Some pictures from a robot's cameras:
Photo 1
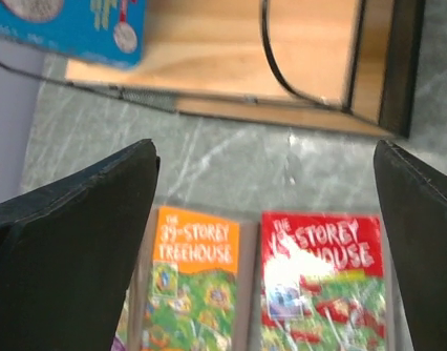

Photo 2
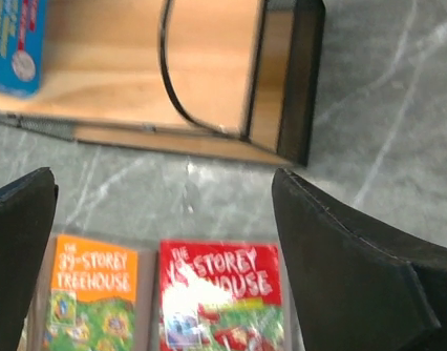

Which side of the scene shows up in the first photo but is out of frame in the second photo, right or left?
Left
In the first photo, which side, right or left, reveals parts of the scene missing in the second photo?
Left
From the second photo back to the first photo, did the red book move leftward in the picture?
No
